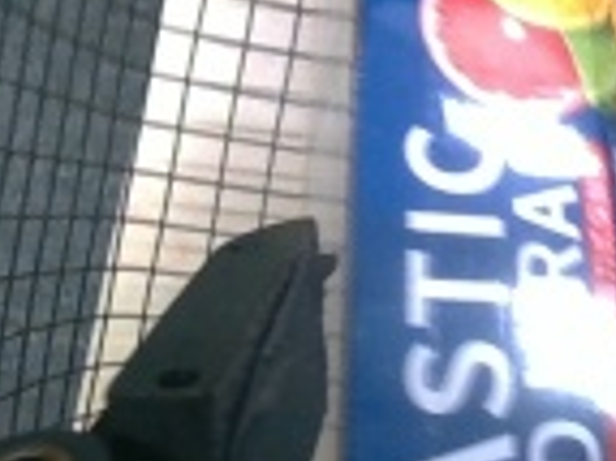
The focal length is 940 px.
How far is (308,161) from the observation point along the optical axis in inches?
11.87

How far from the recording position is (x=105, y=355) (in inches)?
12.02

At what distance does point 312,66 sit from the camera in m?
0.301

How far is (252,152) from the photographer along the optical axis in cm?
30.2

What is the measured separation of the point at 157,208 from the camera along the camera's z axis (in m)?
0.302

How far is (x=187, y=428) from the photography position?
2.81 inches

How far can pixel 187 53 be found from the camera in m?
0.301
